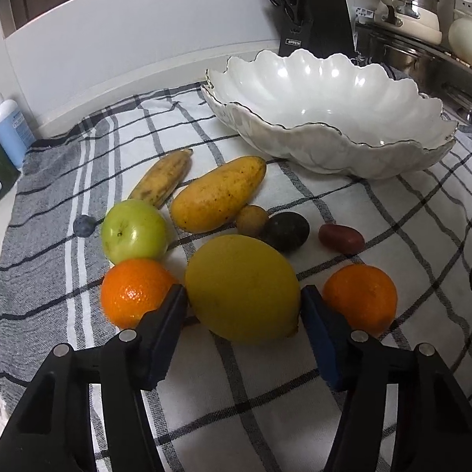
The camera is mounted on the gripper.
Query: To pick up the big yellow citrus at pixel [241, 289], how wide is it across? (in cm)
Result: 5.3 cm, roughly.
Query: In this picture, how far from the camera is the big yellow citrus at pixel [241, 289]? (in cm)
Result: 9.9 cm.
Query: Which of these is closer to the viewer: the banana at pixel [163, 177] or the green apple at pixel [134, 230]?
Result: The green apple is nearer.
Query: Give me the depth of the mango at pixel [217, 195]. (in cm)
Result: I'd estimate 15.5 cm.
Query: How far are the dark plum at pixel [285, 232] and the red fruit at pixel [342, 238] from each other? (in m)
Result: I get 0.041 m.
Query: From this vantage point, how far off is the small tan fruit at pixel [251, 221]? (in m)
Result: 0.166 m.
